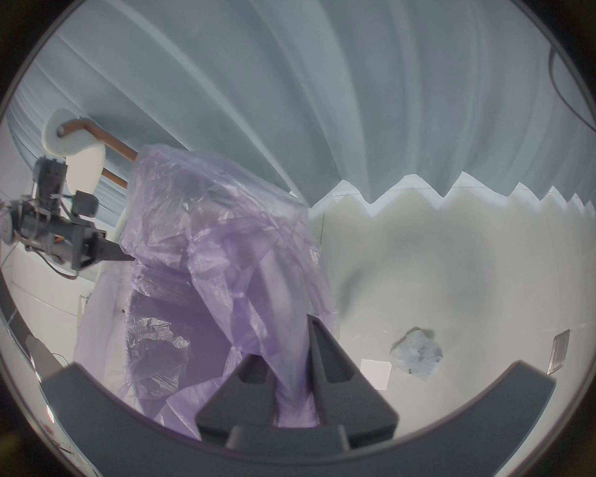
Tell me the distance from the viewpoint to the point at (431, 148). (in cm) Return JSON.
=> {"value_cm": 29.1}
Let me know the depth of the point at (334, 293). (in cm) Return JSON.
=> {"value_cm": 41.8}
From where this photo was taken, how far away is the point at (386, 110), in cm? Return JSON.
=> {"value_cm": 21.5}
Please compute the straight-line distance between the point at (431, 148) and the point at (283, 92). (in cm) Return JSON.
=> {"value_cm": 36.6}
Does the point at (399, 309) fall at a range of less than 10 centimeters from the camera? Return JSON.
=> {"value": false}
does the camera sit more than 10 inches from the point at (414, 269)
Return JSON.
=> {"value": true}
